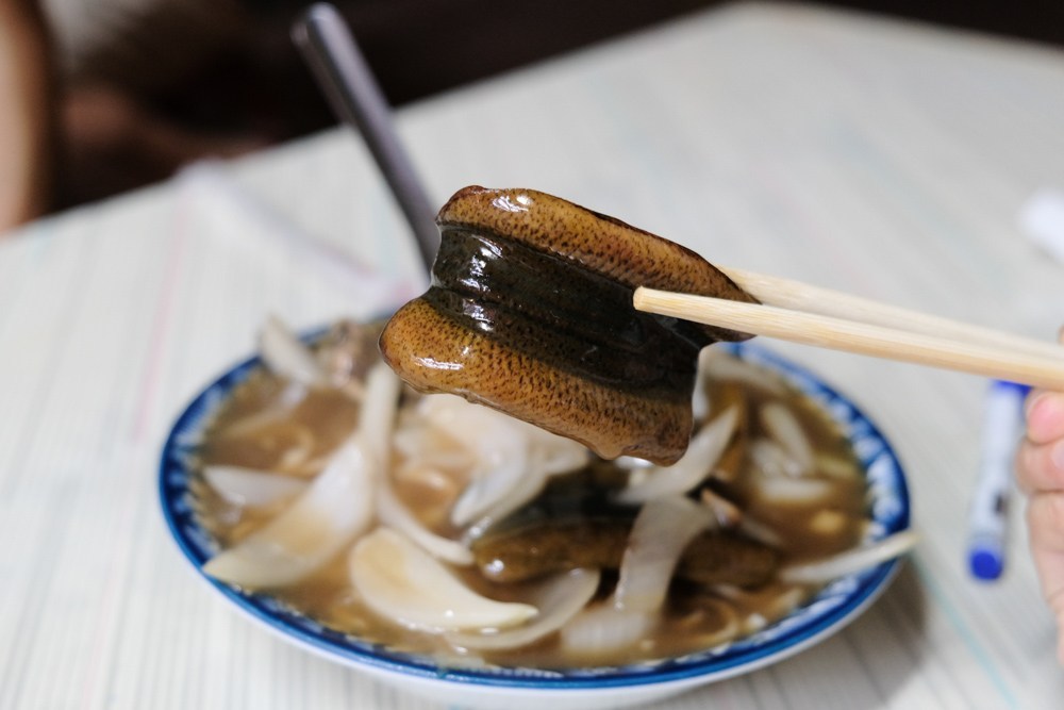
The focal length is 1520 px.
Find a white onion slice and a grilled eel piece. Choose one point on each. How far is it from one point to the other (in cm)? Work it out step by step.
White onion slice: at (320, 504), depth ≈ 39.9 cm
Grilled eel piece: at (559, 320), depth ≈ 33.2 cm
Difference across the image ≈ 7.7 cm
Depth difference = 39.9 − 33.2 = 6.7 cm
Distance = √(difference across the image² + depth difference²) = √(7.7² + 6.7²) = 10.2 cm
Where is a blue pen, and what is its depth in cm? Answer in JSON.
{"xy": [994, 480], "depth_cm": 45.2}
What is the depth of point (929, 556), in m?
0.436
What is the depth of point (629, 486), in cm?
40.2
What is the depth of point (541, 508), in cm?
38.9
